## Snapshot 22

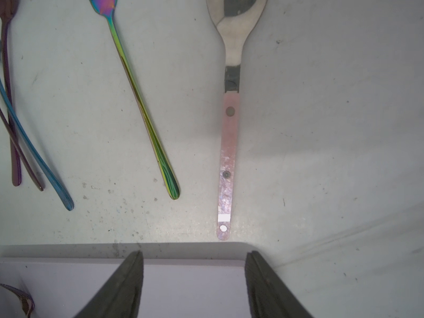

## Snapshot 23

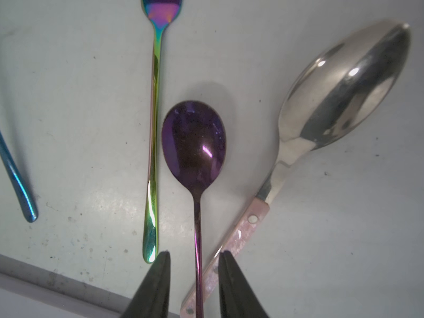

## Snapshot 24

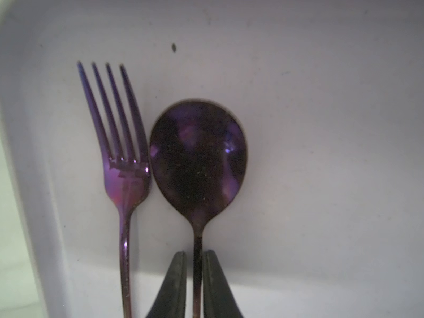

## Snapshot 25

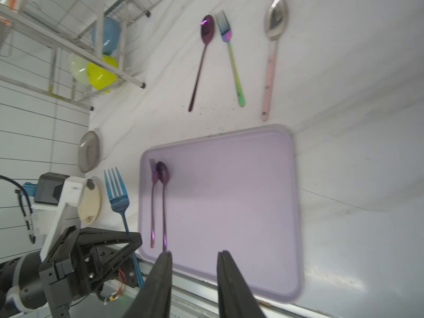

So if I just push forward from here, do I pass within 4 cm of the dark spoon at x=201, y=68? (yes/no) No.
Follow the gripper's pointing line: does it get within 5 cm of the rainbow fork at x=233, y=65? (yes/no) No.
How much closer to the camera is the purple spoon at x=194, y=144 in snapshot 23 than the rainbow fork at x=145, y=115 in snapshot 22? 5.2 cm.
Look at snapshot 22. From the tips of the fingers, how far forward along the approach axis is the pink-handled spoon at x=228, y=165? 6.8 cm.
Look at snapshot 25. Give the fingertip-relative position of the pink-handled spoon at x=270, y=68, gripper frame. Right: 13.8 cm, up: 8.0 cm and forward: 31.8 cm.
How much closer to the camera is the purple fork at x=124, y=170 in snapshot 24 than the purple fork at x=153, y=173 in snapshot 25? 39.4 cm.
